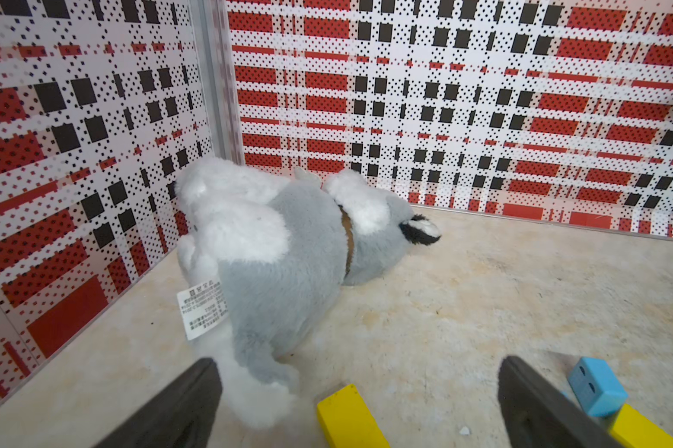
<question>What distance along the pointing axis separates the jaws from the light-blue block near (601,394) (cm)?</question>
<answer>I'd say 6.9 cm.</answer>
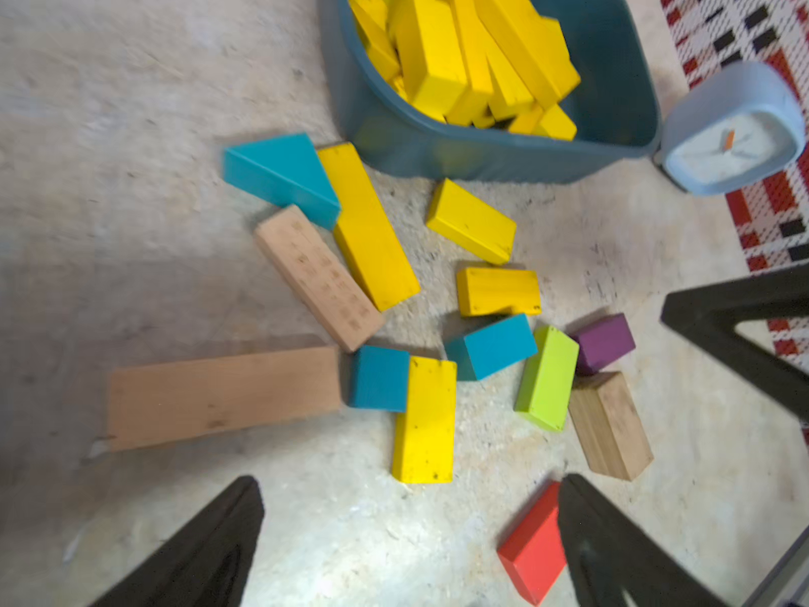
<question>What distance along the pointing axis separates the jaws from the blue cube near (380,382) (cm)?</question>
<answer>I'd say 7.7 cm.</answer>
